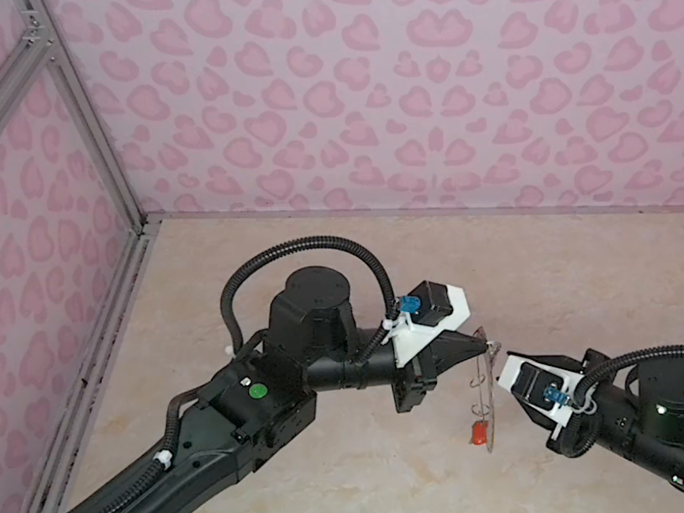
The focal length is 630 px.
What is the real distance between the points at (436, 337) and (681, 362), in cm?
20.4
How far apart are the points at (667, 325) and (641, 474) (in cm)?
28.0
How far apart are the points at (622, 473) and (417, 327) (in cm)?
52.0
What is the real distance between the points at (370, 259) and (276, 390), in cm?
14.3
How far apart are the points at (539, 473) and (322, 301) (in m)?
0.53
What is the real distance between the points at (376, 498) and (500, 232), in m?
0.55
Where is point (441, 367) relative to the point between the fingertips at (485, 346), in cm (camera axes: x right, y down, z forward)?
-4.6, 2.0, -0.6
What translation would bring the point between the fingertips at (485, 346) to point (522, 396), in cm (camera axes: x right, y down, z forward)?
3.2, 4.4, -3.7
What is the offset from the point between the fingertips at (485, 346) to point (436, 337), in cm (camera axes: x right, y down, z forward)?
-5.5, -1.9, -8.7
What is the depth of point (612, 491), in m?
0.89
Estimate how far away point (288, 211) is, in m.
1.26
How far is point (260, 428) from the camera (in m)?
0.51
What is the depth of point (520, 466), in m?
0.91
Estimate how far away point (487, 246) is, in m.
1.18
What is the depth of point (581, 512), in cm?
87.0
